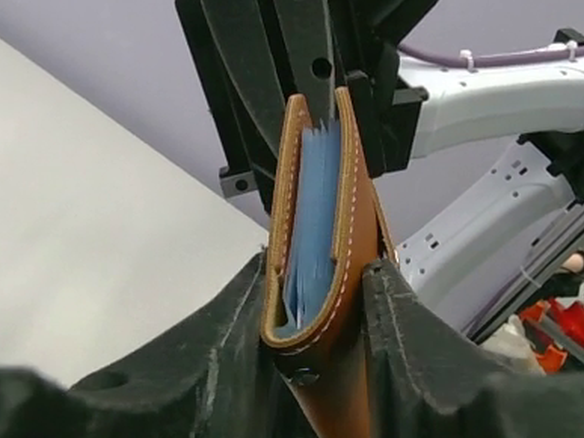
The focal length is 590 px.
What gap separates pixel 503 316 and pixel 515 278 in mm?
59

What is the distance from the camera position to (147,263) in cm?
62.7

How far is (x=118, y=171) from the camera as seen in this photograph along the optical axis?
0.726 metres

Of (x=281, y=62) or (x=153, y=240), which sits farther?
(x=153, y=240)

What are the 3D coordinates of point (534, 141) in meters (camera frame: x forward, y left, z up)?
(0.501, -0.215, 0.069)

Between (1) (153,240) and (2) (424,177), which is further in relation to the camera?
(2) (424,177)

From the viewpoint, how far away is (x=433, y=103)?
38.0 cm

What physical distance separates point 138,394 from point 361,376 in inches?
3.09

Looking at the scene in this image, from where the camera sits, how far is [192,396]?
2.71 inches

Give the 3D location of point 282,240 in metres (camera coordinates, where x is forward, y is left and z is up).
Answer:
(0.128, 0.002, -0.005)

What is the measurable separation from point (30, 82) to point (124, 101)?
121mm

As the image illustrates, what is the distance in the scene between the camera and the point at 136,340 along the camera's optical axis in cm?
53.3

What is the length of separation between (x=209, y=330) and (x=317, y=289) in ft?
0.100

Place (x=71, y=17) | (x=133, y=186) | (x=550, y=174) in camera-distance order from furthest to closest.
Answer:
(x=71, y=17), (x=133, y=186), (x=550, y=174)

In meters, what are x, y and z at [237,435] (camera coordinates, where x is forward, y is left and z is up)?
(0.090, 0.008, -0.032)

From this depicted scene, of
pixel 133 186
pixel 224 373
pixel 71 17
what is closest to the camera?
pixel 224 373

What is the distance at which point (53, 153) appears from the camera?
0.670 meters

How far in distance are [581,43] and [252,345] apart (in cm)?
45.3

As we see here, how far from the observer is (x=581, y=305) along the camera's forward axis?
1444 mm

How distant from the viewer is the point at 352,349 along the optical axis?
0.424ft

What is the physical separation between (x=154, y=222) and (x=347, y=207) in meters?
0.587

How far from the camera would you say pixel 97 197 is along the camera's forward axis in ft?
2.166

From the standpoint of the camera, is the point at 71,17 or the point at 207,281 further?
the point at 71,17
